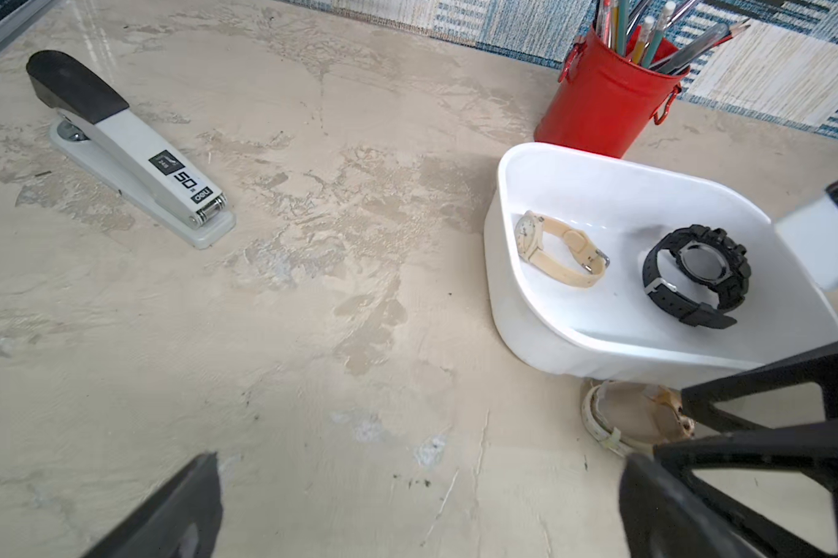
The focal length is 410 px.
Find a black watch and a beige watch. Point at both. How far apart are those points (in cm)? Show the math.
Black watch: at (726, 282), depth ≈ 33.3 cm
Beige watch: at (534, 223), depth ≈ 32.8 cm
Difference in the image plane ≈ 16.4 cm
Depth difference = 33.3 - 32.8 = 0.5 cm
Distance = √(difference in the image plane² + depth difference²) = √(16.4² + 0.5²) = 16.4 cm
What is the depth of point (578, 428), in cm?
25.7
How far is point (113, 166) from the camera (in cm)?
27.9
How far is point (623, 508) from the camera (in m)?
0.10
